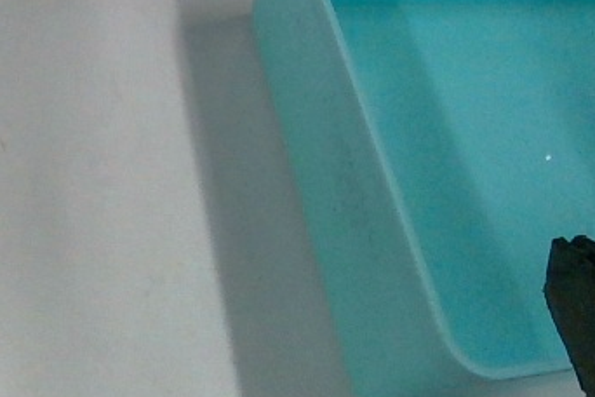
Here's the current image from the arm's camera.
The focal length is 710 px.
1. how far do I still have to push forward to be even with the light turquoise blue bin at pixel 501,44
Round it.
31 cm
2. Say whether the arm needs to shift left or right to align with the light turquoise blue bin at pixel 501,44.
Right
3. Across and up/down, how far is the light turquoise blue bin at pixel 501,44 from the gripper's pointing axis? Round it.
Right 17 cm and down 11 cm
